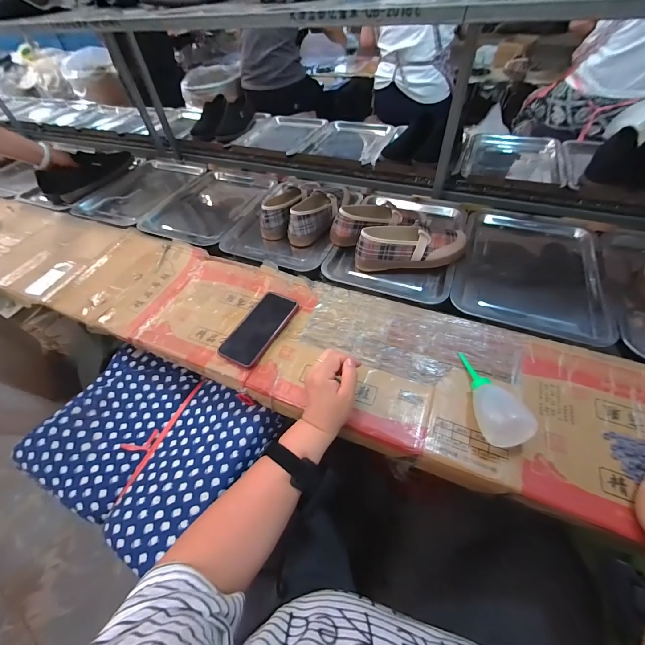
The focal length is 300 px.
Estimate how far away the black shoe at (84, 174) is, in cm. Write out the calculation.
Edge pixels: (42, 193), (130, 153)
Actual size parallel to the image plane ≈ 31.7 cm
Size in the image = sqrt((130 - 42)^2 + (193 - 153)^2) = 97 px
Depth = focal length * actual size / size in the image = 300 * 31.7 / 97 = 98.0 cm
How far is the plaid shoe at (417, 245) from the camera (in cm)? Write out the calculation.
Edge pixels: (355, 250), (465, 245)
Actual size parallel to the image plane ≈ 23.4 cm
Size in the image = sqrt((465 - 355)^2 + (250 - 245)^2) = 110 px
Depth = focal length * actual size / size in the image = 300 * 23.4 / 110 = 63.8 cm
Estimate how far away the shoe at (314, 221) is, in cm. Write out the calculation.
Edge pixels: (289, 242), (347, 190)
Actual size parallel to the image plane ≈ 19.7 cm
Size in the image = sqrt((347 - 289)^2 + (242 - 190)^2) = 78 px
Depth = focal length * actual size / size in the image = 300 * 19.7 / 78 = 75.8 cm
